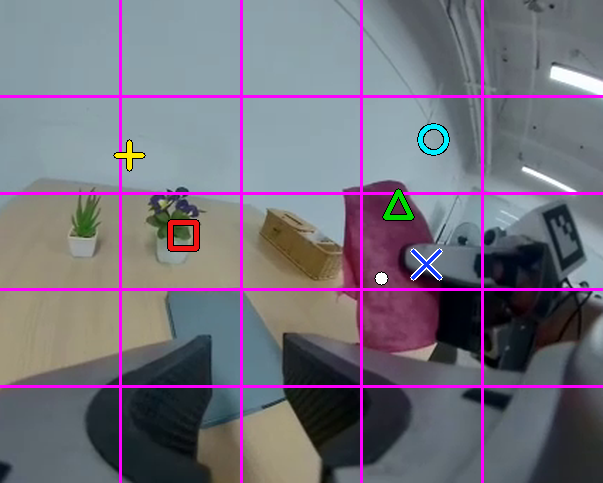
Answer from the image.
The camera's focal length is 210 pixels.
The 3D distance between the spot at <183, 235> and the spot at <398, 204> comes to 352 mm.
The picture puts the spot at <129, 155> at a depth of 663 mm.
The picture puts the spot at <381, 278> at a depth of 189 mm.
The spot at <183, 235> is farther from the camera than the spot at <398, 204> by 159 mm.
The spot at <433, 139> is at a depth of 2539 mm.
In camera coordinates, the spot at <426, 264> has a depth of 175 mm.
